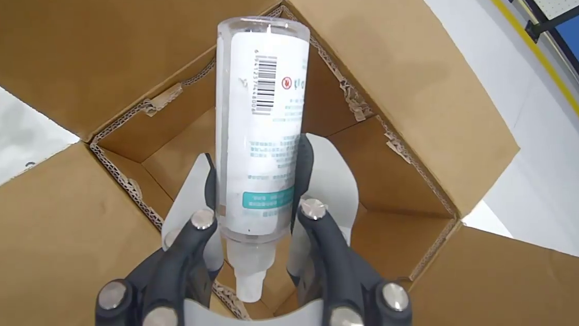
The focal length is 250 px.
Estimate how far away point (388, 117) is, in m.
0.26
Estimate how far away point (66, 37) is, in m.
0.13
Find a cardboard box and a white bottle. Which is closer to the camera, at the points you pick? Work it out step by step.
Cardboard box: at (98, 29), depth ≈ 14.3 cm
White bottle: at (262, 53), depth ≈ 8.5 cm
Comparison: 8.5 < 14.3
Closer: white bottle
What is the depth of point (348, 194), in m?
0.09
